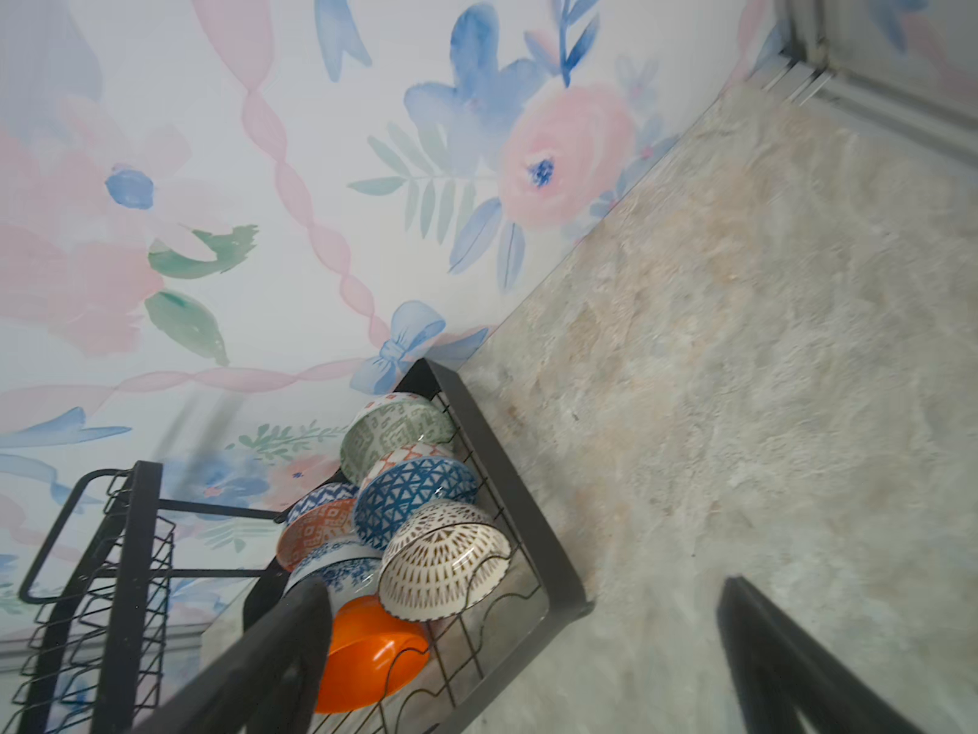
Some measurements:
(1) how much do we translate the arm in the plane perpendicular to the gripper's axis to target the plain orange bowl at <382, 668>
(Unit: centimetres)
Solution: Left: 13.4 cm and down: 33.6 cm
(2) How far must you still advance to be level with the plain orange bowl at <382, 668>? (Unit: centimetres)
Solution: Around 17.4 cm
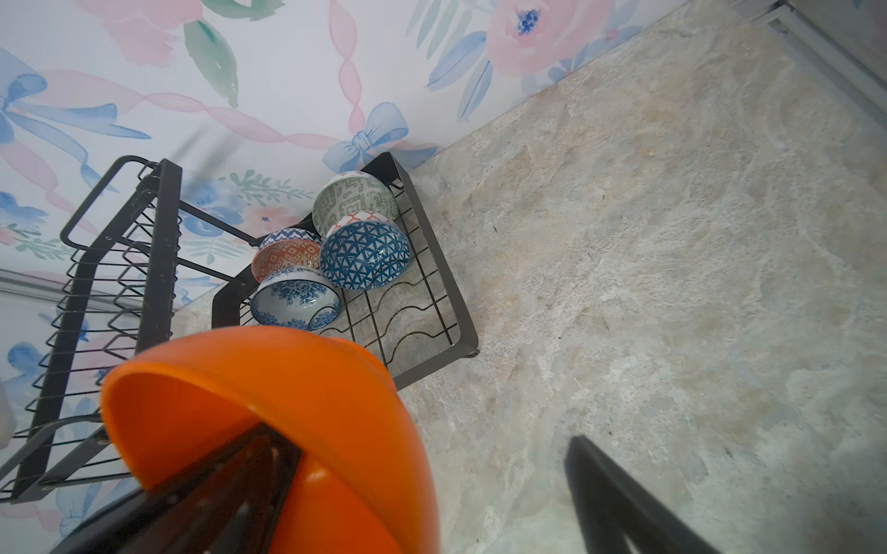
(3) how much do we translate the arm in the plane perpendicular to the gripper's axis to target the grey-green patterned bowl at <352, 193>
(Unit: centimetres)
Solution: Left: 8.1 cm and up: 0.0 cm
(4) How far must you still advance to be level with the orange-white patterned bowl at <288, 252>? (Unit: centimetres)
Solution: Around 34.6 cm
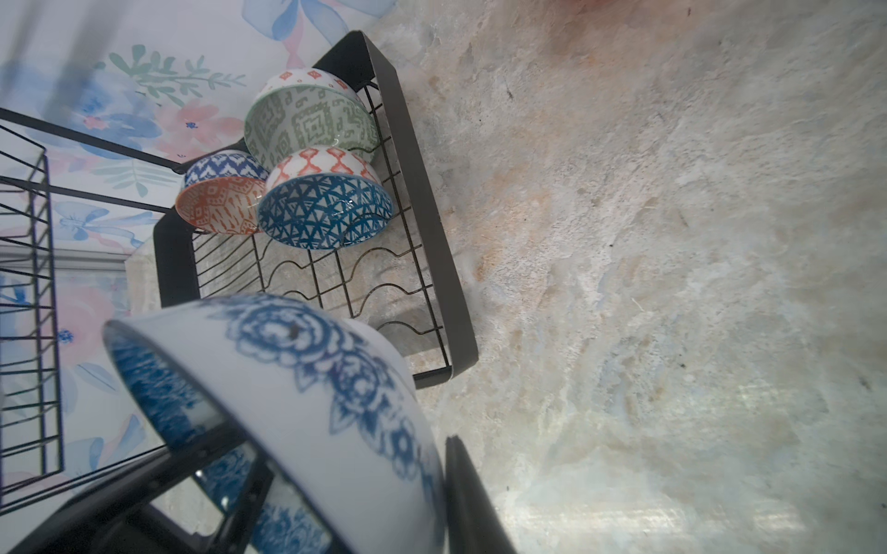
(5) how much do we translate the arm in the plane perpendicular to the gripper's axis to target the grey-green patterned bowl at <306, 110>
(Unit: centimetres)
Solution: Left: 9.1 cm and up: 8.8 cm
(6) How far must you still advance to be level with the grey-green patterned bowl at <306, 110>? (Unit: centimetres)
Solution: Around 23.0 cm
